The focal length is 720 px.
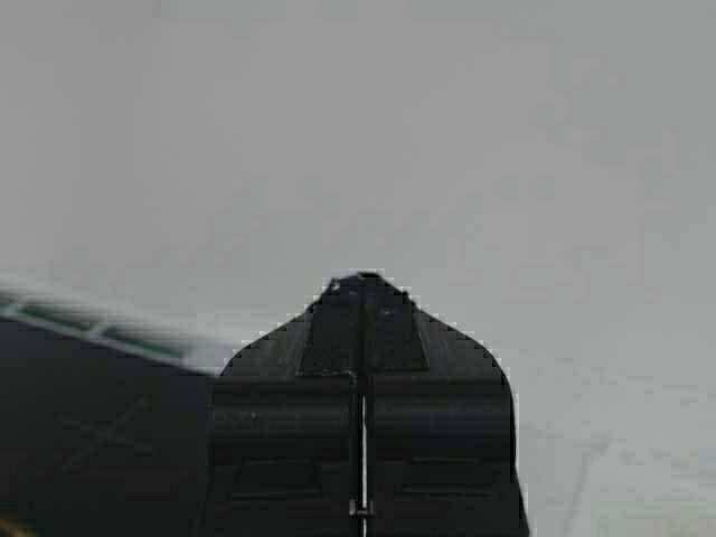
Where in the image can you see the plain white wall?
[358, 134]

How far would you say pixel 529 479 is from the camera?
2.042 ft
